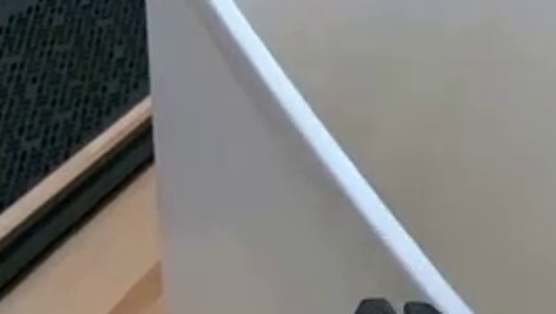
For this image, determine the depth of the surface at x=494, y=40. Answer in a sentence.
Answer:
The camera sees the surface at x=494, y=40 at a depth of 0.293 m.
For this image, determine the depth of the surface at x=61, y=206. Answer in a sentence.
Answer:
The camera sees the surface at x=61, y=206 at a depth of 0.447 m.
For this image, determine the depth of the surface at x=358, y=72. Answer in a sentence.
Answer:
The camera sees the surface at x=358, y=72 at a depth of 0.318 m.
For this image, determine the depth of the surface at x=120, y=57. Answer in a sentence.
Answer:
The camera sees the surface at x=120, y=57 at a depth of 0.904 m.
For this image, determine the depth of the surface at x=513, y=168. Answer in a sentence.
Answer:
The camera sees the surface at x=513, y=168 at a depth of 0.302 m.
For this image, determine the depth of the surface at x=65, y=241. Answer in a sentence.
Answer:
The camera sees the surface at x=65, y=241 at a depth of 0.438 m.
